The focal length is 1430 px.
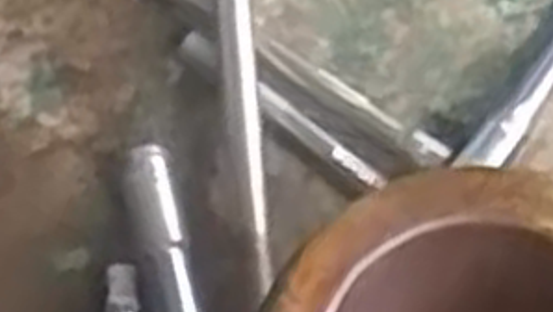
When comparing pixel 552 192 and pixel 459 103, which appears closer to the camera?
pixel 552 192

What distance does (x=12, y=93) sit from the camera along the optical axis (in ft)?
1.910

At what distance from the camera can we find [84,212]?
563 mm

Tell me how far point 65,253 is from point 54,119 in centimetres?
5.6

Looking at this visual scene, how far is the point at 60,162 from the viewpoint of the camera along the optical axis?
571 mm

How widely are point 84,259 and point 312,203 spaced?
9.0 centimetres

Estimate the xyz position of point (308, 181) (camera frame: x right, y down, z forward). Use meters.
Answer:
(0.013, 0.010, 0.552)

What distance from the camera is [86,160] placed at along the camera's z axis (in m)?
0.569

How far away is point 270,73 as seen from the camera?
566 mm

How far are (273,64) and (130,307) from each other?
0.113 metres

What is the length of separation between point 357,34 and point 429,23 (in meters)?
0.030

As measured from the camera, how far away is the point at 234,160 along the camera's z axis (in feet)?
1.778

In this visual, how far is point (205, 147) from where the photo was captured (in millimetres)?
552

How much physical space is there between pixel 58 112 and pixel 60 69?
0.018 meters

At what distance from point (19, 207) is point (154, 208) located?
0.210ft

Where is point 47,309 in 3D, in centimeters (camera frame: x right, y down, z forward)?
(-8.6, 5.8, 54.8)

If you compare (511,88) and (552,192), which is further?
(511,88)

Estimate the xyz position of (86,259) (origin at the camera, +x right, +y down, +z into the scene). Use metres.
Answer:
(-0.072, 0.039, 0.553)

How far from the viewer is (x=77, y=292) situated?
546mm

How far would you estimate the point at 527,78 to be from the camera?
55.1cm
